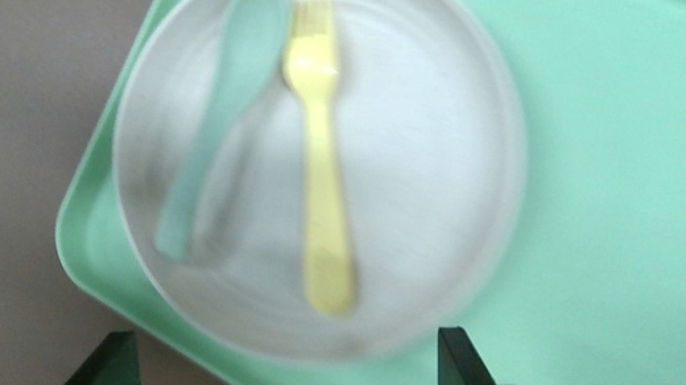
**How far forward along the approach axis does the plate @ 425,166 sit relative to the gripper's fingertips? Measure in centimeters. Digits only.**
8.8

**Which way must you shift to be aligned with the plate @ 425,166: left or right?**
right

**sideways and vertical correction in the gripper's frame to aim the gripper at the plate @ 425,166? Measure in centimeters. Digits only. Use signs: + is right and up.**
6.1, 4.3

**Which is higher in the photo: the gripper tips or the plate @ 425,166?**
the plate @ 425,166

